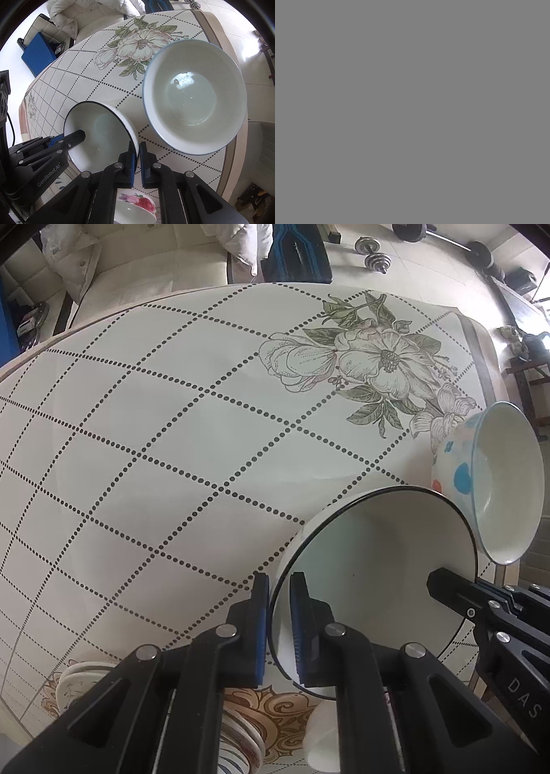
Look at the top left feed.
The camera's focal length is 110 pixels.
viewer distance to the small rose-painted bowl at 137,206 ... 12.6 cm
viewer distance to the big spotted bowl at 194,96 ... 14.0 cm
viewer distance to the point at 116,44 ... 16.4 cm
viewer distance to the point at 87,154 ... 15.3 cm
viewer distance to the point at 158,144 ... 16.5 cm
